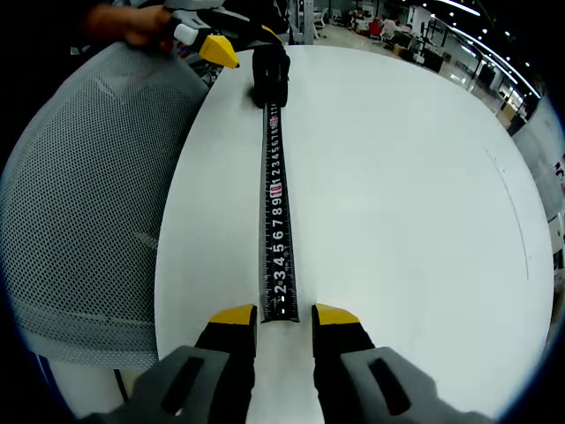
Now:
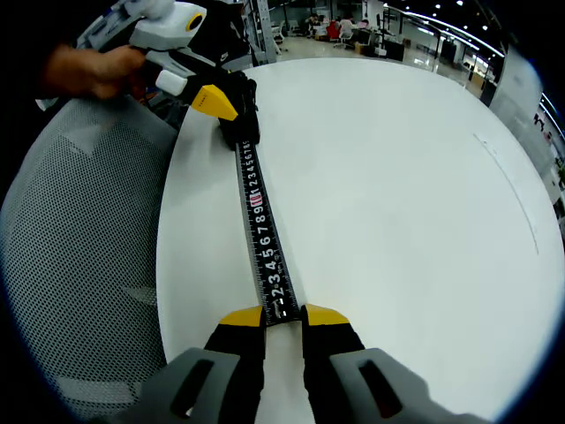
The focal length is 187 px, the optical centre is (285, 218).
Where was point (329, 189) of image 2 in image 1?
[340, 157]
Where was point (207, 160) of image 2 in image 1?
[234, 115]
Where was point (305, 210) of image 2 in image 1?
[315, 169]
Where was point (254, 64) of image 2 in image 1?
[290, 43]
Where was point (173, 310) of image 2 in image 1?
[173, 238]
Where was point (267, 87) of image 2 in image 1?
[300, 65]
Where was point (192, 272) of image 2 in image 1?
[200, 205]
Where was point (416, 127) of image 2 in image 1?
[432, 129]
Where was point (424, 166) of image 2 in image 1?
[432, 162]
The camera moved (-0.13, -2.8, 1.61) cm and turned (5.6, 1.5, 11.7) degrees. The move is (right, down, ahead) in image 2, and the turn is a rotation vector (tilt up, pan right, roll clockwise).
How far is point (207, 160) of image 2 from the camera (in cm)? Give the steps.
In image 1: (234, 115)
Lens distortion: too large to triangulate
Estimated depth: about 21.7 cm
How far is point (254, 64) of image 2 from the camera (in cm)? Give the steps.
In image 1: (290, 43)
Lens distortion: too large to triangulate
Estimated depth: about 73.2 cm
